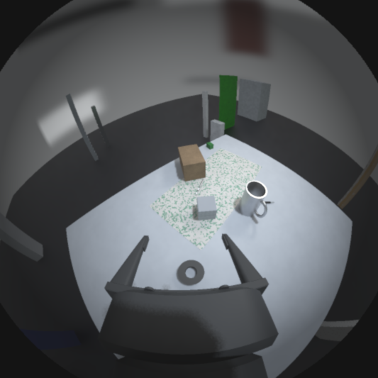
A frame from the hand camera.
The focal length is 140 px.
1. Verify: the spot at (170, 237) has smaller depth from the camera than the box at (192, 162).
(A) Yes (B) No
A
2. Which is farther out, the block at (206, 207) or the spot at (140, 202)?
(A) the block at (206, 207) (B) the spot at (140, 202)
B
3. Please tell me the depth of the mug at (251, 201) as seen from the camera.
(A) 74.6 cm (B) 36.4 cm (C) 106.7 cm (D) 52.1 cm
B
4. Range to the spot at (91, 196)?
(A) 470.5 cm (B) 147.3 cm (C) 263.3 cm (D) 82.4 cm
B
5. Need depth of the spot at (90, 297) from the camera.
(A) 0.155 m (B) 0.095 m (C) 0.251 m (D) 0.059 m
C
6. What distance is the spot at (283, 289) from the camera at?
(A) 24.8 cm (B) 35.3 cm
A
